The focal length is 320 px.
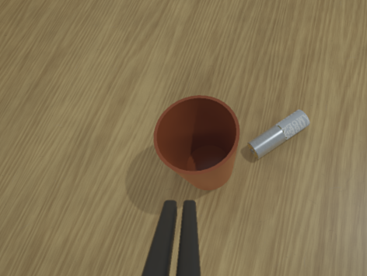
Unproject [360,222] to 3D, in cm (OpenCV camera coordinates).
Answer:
(17.2, 8.2, 30.8)

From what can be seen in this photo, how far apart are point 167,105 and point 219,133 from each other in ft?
0.321

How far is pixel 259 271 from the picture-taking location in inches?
12.20

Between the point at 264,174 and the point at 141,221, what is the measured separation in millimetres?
141

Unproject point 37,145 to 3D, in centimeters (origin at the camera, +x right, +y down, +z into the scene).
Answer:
(-18.2, 0.8, 42.2)

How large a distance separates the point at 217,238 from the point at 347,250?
124 millimetres

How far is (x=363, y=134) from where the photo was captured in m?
0.343

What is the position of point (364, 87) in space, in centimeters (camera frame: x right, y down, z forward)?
(21.4, -6.0, 36.6)

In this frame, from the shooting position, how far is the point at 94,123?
0.419 meters

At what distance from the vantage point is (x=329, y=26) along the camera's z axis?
41.1cm

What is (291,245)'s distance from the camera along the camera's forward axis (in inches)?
12.33

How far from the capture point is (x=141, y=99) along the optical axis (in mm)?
420

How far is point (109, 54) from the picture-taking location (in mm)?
465

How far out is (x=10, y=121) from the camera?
0.447 meters

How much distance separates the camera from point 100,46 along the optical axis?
1.559 ft
